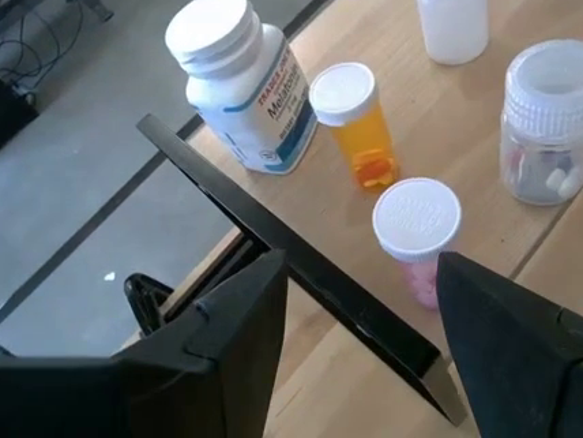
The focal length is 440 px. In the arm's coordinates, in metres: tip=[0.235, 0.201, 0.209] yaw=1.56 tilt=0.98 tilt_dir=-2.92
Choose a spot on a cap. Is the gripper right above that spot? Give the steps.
Cap: pixel (416, 213)
Going straight down, the gripper lands at: (404, 325)
Offset right in the image ≈ 0.011 m
Offset up in the image ≈ 0.024 m
Image right, in the arm's axes = (cos(yaw), sin(yaw)) = (cos(1.56), sin(1.56)) = (0.011, 1.000)
Image up, in the arm's axes = (-sin(yaw), cos(yaw)) = (-1.000, 0.011)
Move = offset right × image right + offset up × image up = 0.011 × (0.011, 1.000) + 0.024 × (-1.000, 0.011) = (-0.024, 0.011) m
Target = tip + move = (0.235, 0.201) + (-0.024, 0.011) = (0.211, 0.212) m
Length of the move = √((-0.024)² + 0.011²) = 0.026 m
Lined up (within 0.02 m)? 0.026 ≥ 0.02, so no
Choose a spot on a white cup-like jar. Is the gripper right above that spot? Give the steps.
White cup-like jar: pixel (561, 74)
Going straight down, the gripper lands at: (404, 325)
Offset right in the image ≈ 0.064 m
Offset up in the image ≈ 0.070 m
Image right, in the arm's axes = (cos(yaw), sin(yaw)) = (cos(1.56), sin(1.56)) = (0.011, 1.000)
Image up, in the arm's axes = (-sin(yaw), cos(yaw)) = (-1.000, 0.011)
Move = offset right × image right + offset up × image up = 0.064 × (0.011, 1.000) + 0.070 × (-1.000, 0.011) = (-0.069, 0.065) m
Target = tip + move = (0.235, 0.201) + (-0.069, 0.065) = (0.166, 0.266) m
Length of the move = √((-0.069)² + 0.065²) = 0.095 m
Lined up (within 0.02 m)? 0.095 ≥ 0.02, so no
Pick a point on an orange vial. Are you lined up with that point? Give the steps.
Orange vial: pixel (343, 92)
Going straight down, the gripper lands at: (404, 325)
Offset right in the image ≈ -0.010 m
Offset up in the image ≈ 0.081 m
Image right, in the arm's axes = (cos(yaw), sin(yaw)) = (cos(1.56), sin(1.56)) = (0.011, 1.000)
Image up, in the arm's axes = (-sin(yaw), cos(yaw)) = (-1.000, 0.011)
Move = offset right × image right + offset up × image up = -0.010 × (0.011, 1.000) + 0.081 × (-1.000, 0.011) = (-0.081, -0.009) m
Target = tip + move = (0.235, 0.201) + (-0.081, -0.009) = (0.154, 0.192) m
Length of the move = √((-0.081)² + (-0.009)²) = 0.081 m
Lined up (within 0.02 m)? 0.081 ≥ 0.02, so no
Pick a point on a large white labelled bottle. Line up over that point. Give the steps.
Large white labelled bottle: pixel (247, 89)
Going straight down, the gripper lands at: (404, 325)
Offset right in the image ≈ -0.053 m
Offset up in the image ≈ 0.099 m
Image right, in the arm's axes = (cos(yaw), sin(yaw)) = (cos(1.56), sin(1.56)) = (0.011, 1.000)
Image up, in the arm's axes = (-sin(yaw), cos(yaw)) = (-1.000, 0.011)
Move = offset right × image right + offset up × image up = -0.053 × (0.011, 1.000) + 0.099 × (-1.000, 0.011) = (-0.100, -0.052) m
Target = tip + move = (0.235, 0.201) + (-0.100, -0.052) = (0.135, 0.149) m
Length of the move = √((-0.100)² + (-0.052)²) = 0.113 m
Lined up before moving (within 0.02 m)? 0.113 ≥ 0.02, so no
